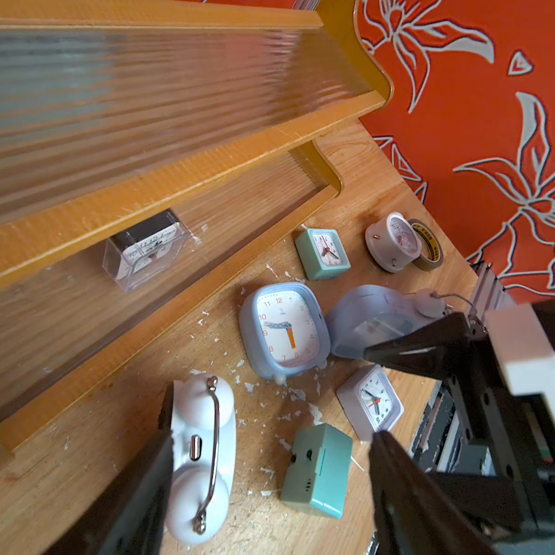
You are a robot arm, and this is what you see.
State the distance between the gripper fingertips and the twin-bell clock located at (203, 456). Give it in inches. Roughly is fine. 5 inches.
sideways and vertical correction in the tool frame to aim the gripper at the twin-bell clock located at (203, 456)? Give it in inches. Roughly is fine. Left 2 inches, down 4 inches.
